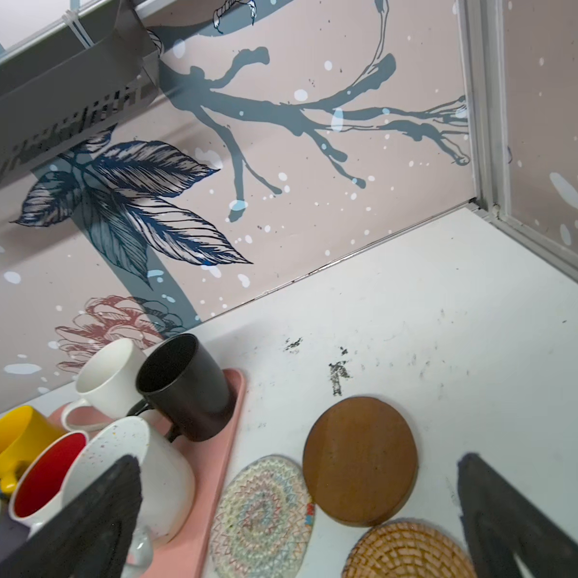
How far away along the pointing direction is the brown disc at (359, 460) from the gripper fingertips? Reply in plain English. The brown disc at (359, 460): 13.8 centimetres.
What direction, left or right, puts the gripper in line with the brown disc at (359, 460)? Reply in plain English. Right!
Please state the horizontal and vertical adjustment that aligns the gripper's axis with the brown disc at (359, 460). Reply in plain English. Go 5.8 centimetres to the right and 18.4 centimetres down.
